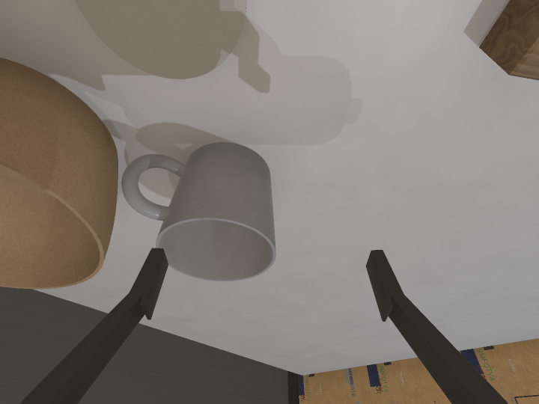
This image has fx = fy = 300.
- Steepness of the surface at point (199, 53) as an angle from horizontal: 0 degrees
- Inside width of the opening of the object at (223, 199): 3 inches
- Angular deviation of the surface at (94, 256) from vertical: 7 degrees
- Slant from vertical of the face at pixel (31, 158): 4 degrees
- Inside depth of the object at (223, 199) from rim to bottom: 3 inches
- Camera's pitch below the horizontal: 41 degrees
